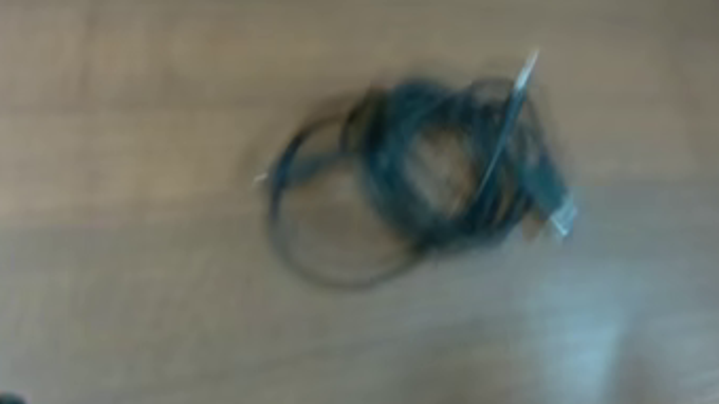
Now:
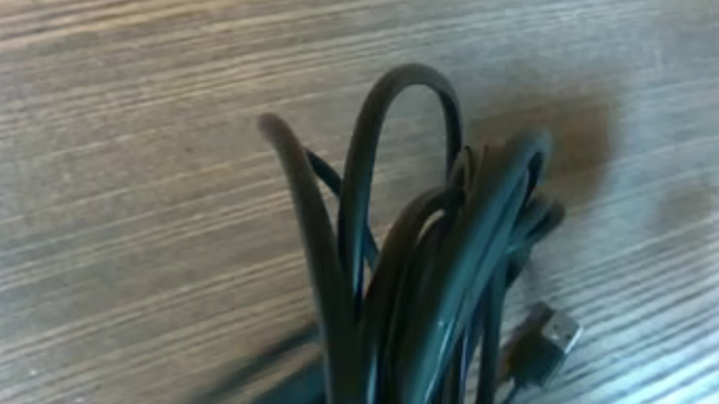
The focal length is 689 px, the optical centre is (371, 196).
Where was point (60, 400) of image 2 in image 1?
out of view
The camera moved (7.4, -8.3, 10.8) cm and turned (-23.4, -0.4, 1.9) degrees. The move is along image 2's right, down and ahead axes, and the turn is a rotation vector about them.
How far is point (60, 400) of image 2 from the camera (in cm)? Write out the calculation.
Match in image 1: out of view, so can't triangulate
Depth ≈ 19.9 cm
